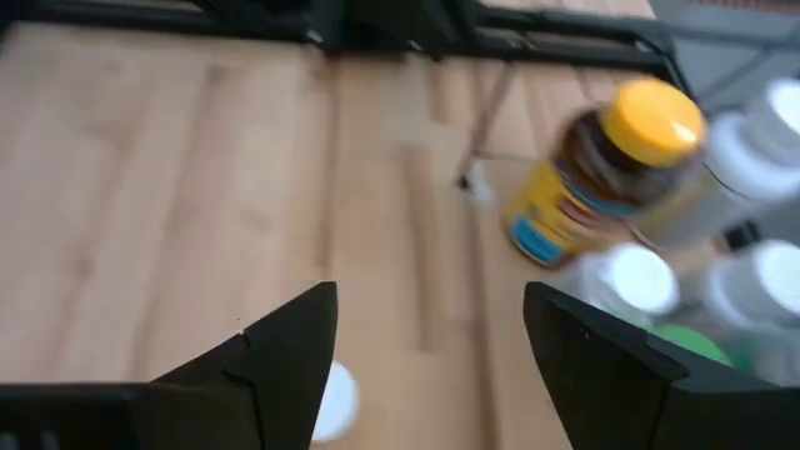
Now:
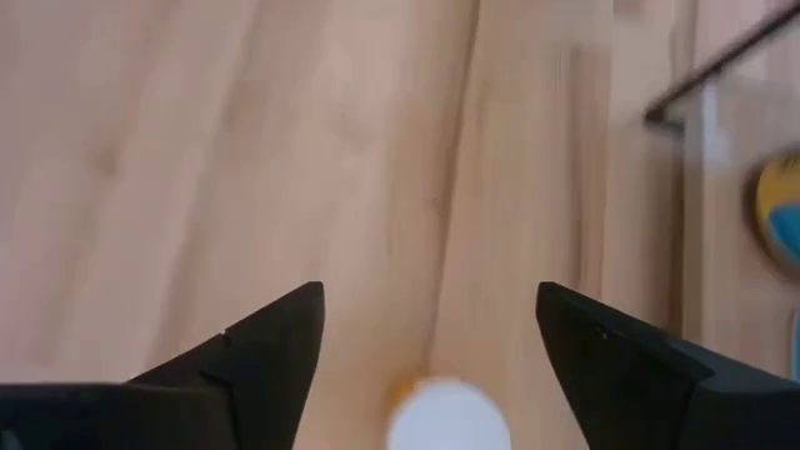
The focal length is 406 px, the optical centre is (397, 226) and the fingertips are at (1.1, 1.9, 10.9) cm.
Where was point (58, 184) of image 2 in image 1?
[44, 284]
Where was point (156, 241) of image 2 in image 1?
[122, 316]
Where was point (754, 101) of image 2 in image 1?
[504, 167]
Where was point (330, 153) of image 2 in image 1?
[243, 241]
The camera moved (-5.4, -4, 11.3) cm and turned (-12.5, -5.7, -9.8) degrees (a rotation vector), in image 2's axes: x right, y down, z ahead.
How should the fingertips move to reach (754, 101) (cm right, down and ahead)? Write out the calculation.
Same point in image 1: (504, 167)
Lens distortion: small
Corrected for the turn = (504, 167) rotated by (12.5, 5.7, 9.8) degrees = (573, 94)
Parallax in x = 573 - 754 = -181 px
Pixels from centre = 573 - 397 = 176 px
Depth = (focal length × move right - pixels from centre × move ahead) / parallax = (406 × (-5.4) - 176 × 11.3) / (-181) = (-2192.4 - 1988.8) / (-181) = -4181.2 / (-181) = 23.1 cm
Right of the camera ≈ 20.6 cm
Down from the camera ≈ -7.2 cm
Offset = (right, down, depth) - fingertips = (20.6, -7.2, 23.1) - (1.1, 1.9, 10.9) = (19.5, -9.1, 12.2) cm
Between the fingers? no
